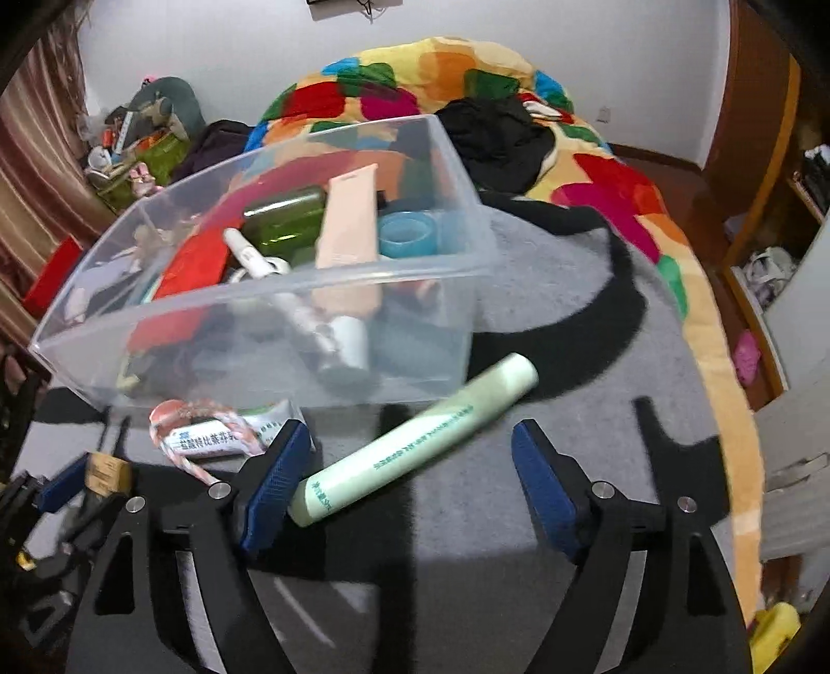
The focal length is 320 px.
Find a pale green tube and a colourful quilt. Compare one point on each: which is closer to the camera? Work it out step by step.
Pale green tube: at (415, 438), depth ~ 10.9 cm
Colourful quilt: at (467, 78), depth ~ 55.5 cm
Depths: 10.9 < 55.5
Closer to the camera: pale green tube
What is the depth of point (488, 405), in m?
0.117
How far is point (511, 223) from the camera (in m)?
0.182
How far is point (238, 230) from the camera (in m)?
0.179
